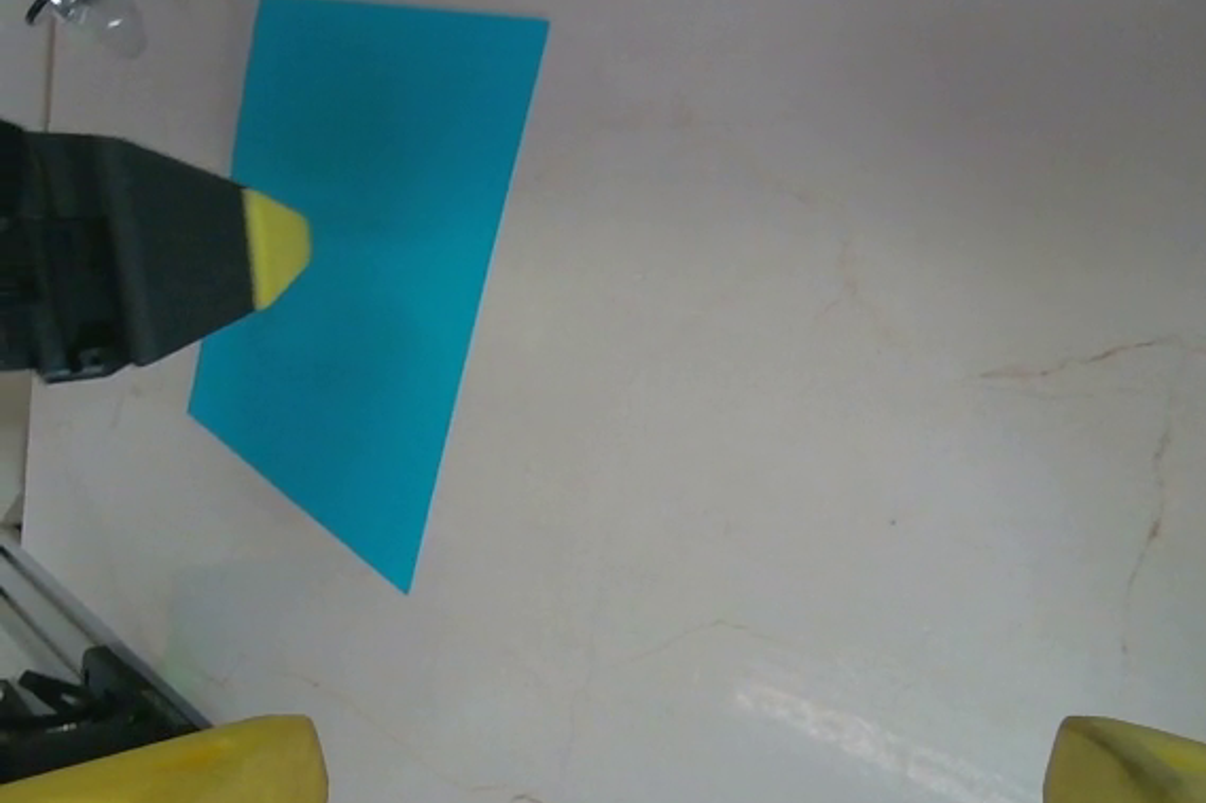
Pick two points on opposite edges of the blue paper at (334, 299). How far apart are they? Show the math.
Actual span: about 19.5 cm
Edges: (287, 493), (406, 10)
Apparent span = sqrt((406 - 287)^2 + (493 - 10)^2) = 497 px
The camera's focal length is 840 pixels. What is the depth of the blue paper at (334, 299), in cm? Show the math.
Distance = focal length * actual span / apparent span = 840 * 19.5 / 497 = 33.0 cm
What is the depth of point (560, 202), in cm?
24.9
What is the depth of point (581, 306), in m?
0.24
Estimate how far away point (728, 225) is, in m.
0.21
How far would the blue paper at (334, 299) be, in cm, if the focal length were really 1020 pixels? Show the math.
Distance = focal length * actual span / apparent span = 1020 * 19.5 / 497 = 40.0 cm
